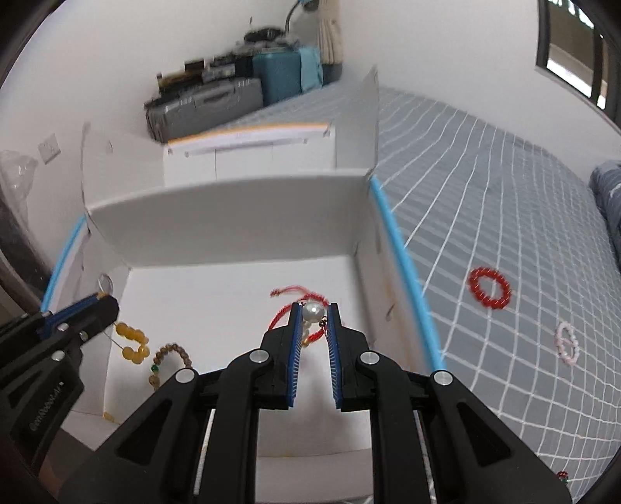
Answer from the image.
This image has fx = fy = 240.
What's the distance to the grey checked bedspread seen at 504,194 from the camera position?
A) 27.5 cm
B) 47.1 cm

B

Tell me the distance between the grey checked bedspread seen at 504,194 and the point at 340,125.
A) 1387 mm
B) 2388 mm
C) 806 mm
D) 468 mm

D

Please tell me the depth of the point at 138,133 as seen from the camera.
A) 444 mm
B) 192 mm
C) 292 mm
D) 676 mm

D

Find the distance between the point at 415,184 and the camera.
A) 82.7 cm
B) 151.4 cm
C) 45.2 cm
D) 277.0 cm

C

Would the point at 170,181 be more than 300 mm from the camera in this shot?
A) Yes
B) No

A

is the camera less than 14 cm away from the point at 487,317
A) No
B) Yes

A

